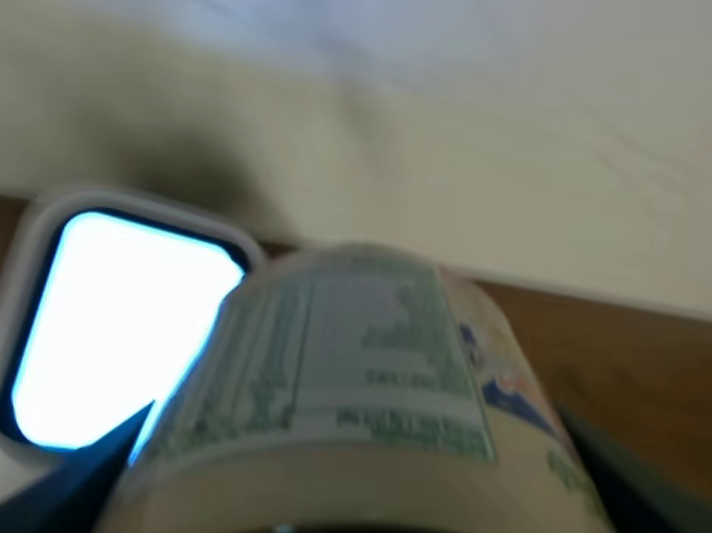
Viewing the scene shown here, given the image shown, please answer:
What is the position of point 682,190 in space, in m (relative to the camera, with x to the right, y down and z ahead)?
(0.218, -0.051, 0.325)

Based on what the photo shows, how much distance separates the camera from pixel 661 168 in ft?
0.979

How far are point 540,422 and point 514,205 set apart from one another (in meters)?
0.266

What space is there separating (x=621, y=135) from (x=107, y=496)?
28.8 cm

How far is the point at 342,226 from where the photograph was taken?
1.008ft

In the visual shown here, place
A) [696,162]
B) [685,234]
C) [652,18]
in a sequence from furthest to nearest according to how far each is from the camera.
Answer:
1. [685,234]
2. [696,162]
3. [652,18]

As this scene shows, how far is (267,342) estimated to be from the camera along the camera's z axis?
7.0 cm

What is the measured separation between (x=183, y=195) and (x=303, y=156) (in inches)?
2.74

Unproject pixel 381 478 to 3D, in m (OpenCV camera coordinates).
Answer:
(0.003, 0.022, 0.050)

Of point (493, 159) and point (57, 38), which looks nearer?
point (57, 38)

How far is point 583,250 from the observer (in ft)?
1.272

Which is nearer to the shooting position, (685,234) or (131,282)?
(131,282)

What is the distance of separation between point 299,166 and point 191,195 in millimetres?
61

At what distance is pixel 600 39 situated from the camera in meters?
0.207

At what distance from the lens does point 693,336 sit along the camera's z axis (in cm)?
56.2

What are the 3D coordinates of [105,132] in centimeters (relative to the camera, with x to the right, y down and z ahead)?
(-11.1, -6.0, 21.3)

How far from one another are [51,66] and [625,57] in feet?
0.789

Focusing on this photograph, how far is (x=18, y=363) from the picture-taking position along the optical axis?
0.680ft

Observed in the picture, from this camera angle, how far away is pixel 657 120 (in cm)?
25.9

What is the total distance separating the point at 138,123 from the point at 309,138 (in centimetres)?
7.7

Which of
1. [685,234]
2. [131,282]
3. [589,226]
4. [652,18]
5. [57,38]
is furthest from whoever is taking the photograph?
[685,234]

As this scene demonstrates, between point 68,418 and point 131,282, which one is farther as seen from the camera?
point 131,282

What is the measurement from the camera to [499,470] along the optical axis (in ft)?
0.178
